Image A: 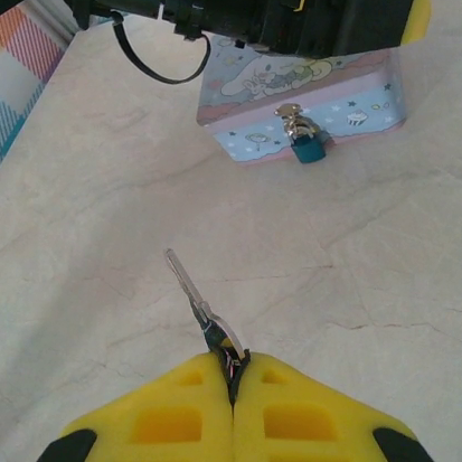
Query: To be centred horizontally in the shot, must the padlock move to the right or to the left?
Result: left
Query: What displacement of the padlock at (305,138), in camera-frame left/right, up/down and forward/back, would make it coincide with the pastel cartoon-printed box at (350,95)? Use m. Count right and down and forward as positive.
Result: (+0.029, -0.027, -0.040)
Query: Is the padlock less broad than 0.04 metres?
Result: Yep
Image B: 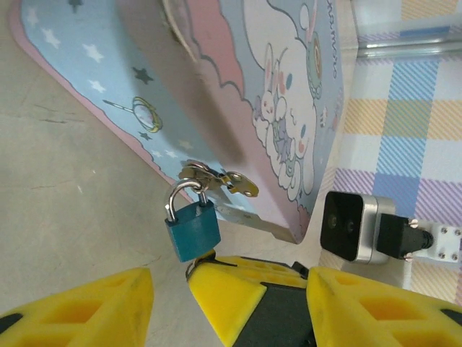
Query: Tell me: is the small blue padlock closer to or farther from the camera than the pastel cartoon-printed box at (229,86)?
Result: farther
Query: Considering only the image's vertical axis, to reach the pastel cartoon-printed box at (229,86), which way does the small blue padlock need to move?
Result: up
